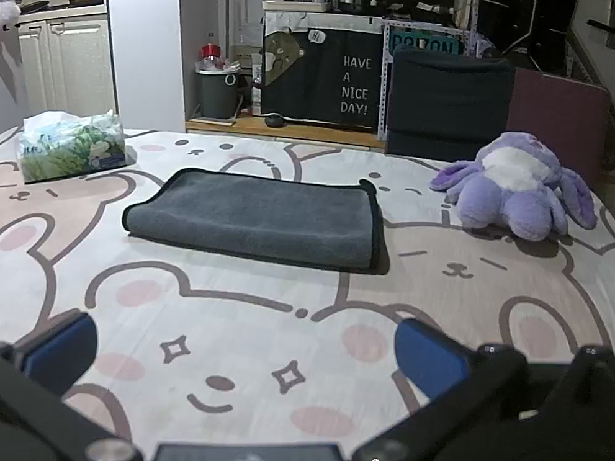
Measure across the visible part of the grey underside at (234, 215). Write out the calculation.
Real size ≈ 28.8 cm
Opposite edges: (137, 205), (374, 230)
Size in the image = √((374 - 137)² + (230 - 205)²) = 238 px
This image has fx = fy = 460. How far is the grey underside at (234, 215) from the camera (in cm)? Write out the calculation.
Depth = focal length · real size / size in the image = 460 · 28.8 / 238 = 55.7 cm
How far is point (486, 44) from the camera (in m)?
1.80
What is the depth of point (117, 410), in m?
0.33
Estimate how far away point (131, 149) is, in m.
0.81
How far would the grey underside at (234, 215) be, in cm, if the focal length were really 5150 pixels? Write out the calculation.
Depth = focal length · real size / size in the image = 5150 · 28.8 / 238 = 623.2 cm
